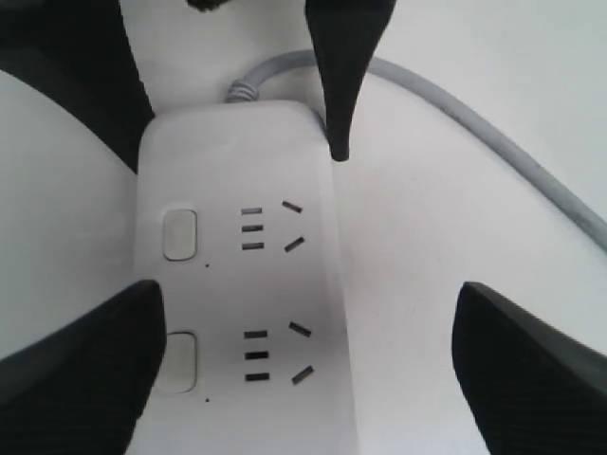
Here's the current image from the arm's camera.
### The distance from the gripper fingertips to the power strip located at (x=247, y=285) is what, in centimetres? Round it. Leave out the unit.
4

